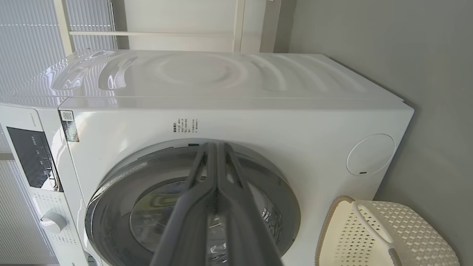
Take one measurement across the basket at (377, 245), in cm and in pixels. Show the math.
Actual span ≈ 27.3 cm
Edges: (317, 245), (448, 245)
Span in the image = 448 − 317 = 131 px
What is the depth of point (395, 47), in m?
0.553
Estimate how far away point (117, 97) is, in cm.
47.3
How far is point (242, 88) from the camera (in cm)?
52.5
